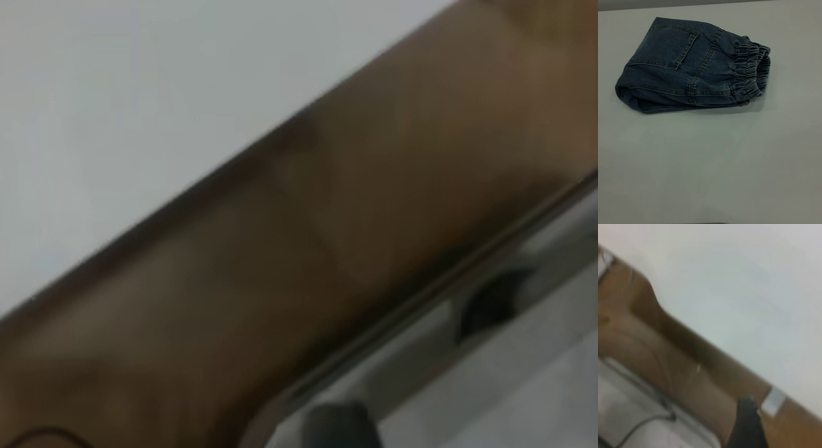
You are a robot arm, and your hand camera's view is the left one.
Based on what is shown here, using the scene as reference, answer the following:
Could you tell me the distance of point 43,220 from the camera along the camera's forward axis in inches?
12.98

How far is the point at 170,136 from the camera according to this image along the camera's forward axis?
34.2cm

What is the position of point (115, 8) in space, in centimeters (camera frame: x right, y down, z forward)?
(-5.4, -6.4, 34.3)

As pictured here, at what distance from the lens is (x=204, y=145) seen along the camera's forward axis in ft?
1.126

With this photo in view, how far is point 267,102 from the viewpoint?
349 millimetres

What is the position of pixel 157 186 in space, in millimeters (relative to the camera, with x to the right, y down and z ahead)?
(-41, -11, 338)

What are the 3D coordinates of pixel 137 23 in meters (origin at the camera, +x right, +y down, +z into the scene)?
(-0.048, -0.060, 0.344)

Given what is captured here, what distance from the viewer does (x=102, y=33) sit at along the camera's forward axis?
0.342m

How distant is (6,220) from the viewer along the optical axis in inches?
12.90

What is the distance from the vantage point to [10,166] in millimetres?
330

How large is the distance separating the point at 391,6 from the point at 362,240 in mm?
555

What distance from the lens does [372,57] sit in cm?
35.9

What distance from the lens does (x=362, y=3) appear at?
360mm
